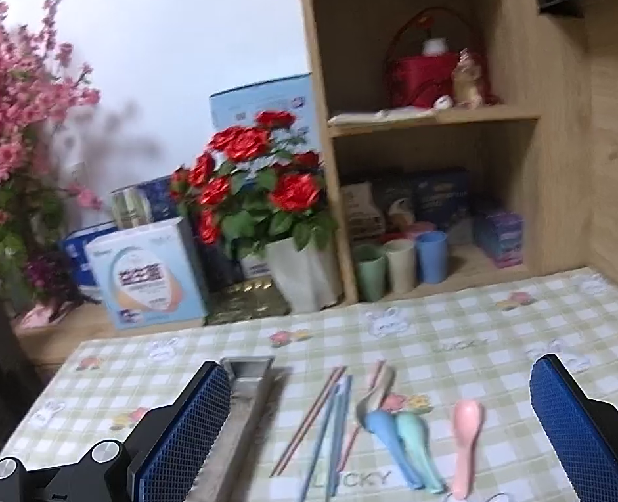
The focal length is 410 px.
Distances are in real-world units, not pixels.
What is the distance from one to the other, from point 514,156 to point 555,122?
167 mm

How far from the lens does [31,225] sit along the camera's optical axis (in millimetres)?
1090

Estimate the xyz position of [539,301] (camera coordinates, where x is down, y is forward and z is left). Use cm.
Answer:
(9.7, 67.7, -43.3)

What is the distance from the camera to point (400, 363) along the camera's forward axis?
2.014 feet

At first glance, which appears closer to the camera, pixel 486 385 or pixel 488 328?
pixel 486 385

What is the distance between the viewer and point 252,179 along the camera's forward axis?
696 millimetres

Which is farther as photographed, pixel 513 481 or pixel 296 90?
pixel 296 90

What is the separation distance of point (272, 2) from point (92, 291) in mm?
1005

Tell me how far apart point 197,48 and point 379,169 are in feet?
2.023

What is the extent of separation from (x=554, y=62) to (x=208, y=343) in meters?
0.882

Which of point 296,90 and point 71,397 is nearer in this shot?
point 71,397

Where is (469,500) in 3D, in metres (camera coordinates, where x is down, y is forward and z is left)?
(0.271, 0.353, -0.163)

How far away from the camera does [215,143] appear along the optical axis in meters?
0.750

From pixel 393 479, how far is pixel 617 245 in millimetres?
625

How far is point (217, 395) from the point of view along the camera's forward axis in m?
0.108

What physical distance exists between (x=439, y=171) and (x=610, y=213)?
468 millimetres

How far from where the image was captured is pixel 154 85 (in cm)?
104.5

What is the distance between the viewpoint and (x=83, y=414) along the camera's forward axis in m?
0.617

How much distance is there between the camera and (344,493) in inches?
15.99

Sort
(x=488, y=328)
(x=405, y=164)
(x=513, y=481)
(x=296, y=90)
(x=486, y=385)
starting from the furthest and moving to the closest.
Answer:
(x=405, y=164) > (x=296, y=90) > (x=488, y=328) > (x=486, y=385) > (x=513, y=481)

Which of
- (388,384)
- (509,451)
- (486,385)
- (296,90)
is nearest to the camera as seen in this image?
(509,451)

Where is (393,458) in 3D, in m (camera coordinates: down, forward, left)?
(0.250, 0.437, -0.095)

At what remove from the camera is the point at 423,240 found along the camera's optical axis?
2.941 ft
